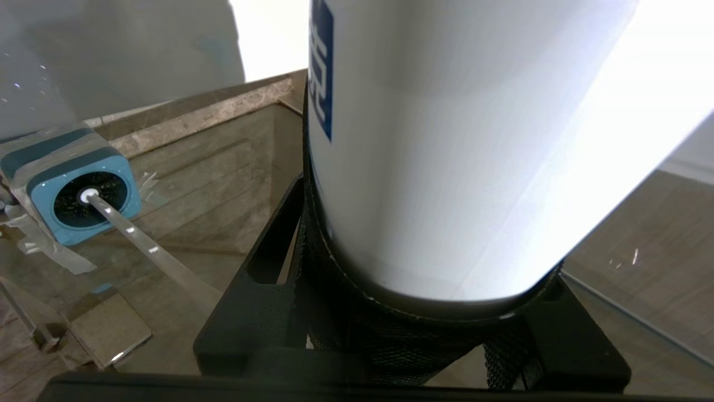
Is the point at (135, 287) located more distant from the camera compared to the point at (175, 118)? No.
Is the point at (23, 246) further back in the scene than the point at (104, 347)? Yes.
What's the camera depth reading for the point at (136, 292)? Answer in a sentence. The distance between the lens and the point at (136, 292) is 41.9 cm.
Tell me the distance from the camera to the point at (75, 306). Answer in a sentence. From the lens, the point at (75, 306) is about 38.9 cm away.
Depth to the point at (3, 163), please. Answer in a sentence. From the viewpoint of this photo, the point at (3, 163) is 38.8 cm away.
